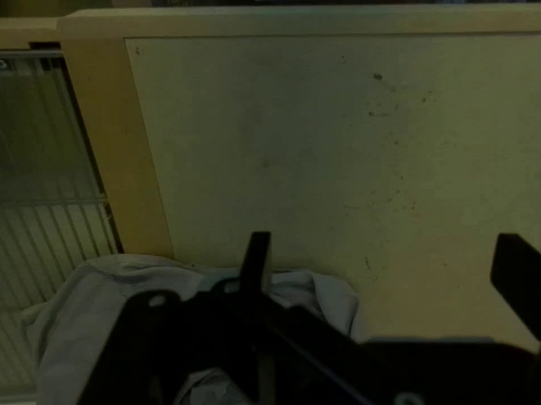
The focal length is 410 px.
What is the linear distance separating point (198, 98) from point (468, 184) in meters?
0.252

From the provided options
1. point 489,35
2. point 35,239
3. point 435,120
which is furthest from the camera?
point 35,239

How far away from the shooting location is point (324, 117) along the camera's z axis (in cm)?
33.7

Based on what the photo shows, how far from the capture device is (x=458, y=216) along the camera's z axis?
0.391m

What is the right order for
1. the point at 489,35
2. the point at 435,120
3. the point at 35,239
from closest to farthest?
the point at 489,35 → the point at 435,120 → the point at 35,239

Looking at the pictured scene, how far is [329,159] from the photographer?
14.10 inches

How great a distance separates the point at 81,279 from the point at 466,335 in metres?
0.435

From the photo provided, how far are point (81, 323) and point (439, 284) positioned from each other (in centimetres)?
35.9

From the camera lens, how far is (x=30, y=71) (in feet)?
1.054

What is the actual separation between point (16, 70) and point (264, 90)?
18.2cm

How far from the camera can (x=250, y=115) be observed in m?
0.337

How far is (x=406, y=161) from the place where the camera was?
0.358m

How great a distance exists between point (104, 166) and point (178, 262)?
0.115 meters

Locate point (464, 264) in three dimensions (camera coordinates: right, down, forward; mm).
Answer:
(206, 66, 425)

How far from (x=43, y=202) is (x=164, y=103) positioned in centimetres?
15.2

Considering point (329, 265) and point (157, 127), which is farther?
point (329, 265)

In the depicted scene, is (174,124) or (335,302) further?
(335,302)

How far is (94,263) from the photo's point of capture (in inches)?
15.98

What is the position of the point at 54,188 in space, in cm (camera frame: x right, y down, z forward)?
(-18.7, -1.2, 37.7)

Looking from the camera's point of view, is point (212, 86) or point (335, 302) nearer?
point (212, 86)

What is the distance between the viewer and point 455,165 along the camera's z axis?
0.360m

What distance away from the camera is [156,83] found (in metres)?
0.324

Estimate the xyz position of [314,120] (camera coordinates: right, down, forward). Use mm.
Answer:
(37, -68, 339)
